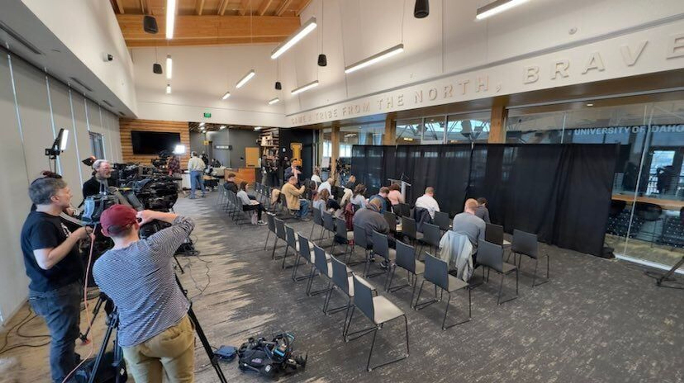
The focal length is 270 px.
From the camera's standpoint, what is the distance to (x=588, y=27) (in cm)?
401

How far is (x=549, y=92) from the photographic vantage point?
4.88m

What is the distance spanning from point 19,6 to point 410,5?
6.80 m

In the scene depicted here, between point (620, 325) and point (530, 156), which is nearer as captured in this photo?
point (620, 325)

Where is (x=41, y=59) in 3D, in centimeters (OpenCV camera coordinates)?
(-378, -166, 339)

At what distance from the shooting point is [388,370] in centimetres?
239

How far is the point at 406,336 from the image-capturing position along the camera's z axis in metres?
2.65

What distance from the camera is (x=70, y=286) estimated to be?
2.00 meters

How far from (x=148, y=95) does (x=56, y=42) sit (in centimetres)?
964

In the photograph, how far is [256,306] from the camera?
11.0ft

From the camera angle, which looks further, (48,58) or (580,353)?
(48,58)

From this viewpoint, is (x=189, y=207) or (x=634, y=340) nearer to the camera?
(x=634, y=340)

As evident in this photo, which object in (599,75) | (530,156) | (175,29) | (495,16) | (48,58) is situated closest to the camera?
(48,58)

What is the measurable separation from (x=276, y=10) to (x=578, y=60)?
9.50 metres

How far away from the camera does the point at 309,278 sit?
13.2 feet

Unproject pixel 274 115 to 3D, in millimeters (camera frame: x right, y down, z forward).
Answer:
(-3400, -3810, 13445)

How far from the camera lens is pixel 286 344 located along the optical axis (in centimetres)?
247

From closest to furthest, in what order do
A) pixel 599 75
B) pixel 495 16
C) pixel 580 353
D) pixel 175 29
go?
pixel 580 353 → pixel 599 75 → pixel 495 16 → pixel 175 29

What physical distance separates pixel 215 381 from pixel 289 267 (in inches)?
86.2

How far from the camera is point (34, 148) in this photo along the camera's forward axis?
342 cm

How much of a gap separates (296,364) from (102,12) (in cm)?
672

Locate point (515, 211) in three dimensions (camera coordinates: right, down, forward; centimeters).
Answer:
(408, 48, 632)

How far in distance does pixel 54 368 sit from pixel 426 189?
556 cm
